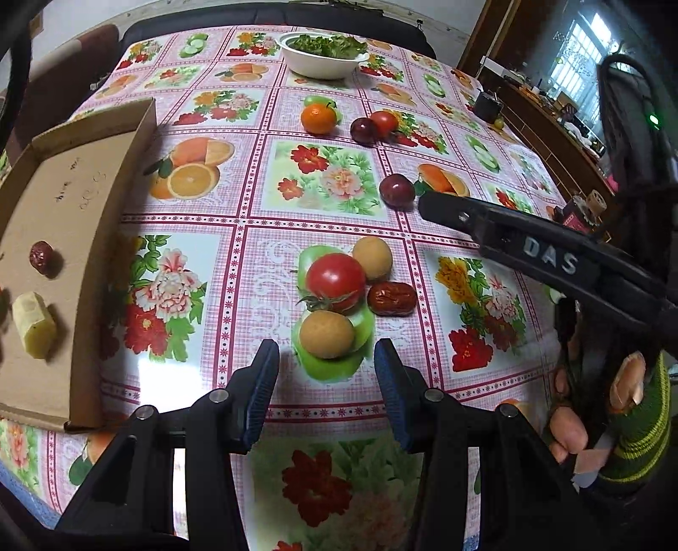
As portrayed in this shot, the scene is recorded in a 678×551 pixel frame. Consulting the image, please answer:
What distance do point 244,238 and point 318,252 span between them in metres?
0.050

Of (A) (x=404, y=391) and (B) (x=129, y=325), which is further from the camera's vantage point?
(B) (x=129, y=325)

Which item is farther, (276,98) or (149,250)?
(276,98)

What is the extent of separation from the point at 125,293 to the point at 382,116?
28.3 centimetres

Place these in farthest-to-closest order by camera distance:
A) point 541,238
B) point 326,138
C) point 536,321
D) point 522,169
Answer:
point 522,169
point 326,138
point 536,321
point 541,238

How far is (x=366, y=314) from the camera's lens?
0.155 meters

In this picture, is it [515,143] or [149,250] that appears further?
[515,143]

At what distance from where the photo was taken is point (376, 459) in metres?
0.113

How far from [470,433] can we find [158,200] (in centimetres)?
23.0

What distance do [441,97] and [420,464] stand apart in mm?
580

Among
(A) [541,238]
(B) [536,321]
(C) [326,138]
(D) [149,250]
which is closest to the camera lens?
(A) [541,238]

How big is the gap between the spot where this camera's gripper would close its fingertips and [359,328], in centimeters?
2.9

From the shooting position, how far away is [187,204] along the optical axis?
170 mm

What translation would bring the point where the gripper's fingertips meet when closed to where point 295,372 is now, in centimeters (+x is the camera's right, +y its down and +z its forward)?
(-1.6, 1.5, 0.1)

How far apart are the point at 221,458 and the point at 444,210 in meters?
0.144

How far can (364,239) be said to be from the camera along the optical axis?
161 mm

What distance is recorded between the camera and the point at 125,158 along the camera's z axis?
13.5cm

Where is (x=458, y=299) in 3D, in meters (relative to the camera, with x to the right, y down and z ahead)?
(0.097, 0.015, 0.174)

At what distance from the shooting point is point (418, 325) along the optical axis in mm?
158

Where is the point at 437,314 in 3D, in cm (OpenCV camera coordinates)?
(7.5, 2.5, 16.4)

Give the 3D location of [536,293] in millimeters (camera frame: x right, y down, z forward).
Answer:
(207, 15, 195)

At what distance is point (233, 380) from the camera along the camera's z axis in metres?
0.086

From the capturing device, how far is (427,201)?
13.7 cm

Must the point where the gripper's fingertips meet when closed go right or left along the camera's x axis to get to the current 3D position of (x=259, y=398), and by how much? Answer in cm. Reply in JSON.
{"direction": "left", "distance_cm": 2.3}

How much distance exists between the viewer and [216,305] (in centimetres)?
14.0

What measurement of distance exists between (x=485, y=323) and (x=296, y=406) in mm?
146

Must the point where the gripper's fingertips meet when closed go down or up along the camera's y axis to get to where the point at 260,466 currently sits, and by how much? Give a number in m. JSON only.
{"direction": "down", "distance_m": 0.058}
